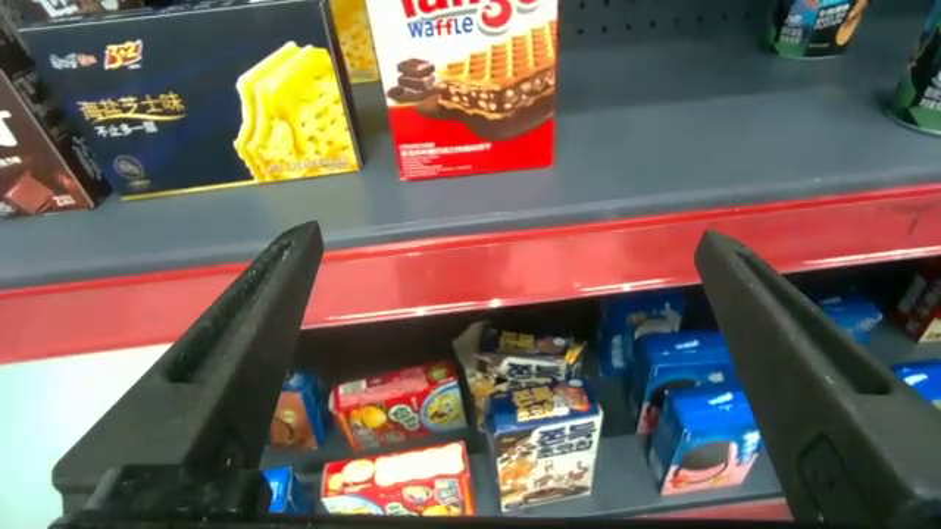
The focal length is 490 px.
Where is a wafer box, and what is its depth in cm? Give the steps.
Position in the image: (468, 52)
Endpoints: (384, 90), (555, 90)
Size in pixels = 555 - 384 = 171 px
Physical size ≈ 9.5 cm
Distance = focal length · physical size / size in pixels = 490 · 9.5 / 171 = 27.2 cm
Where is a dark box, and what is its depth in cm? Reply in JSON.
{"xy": [50, 175], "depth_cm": 29.6}
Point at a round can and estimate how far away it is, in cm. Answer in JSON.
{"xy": [815, 24], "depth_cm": 40.3}
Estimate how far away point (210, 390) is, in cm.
7.6
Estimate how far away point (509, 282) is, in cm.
26.4
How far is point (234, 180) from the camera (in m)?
0.31
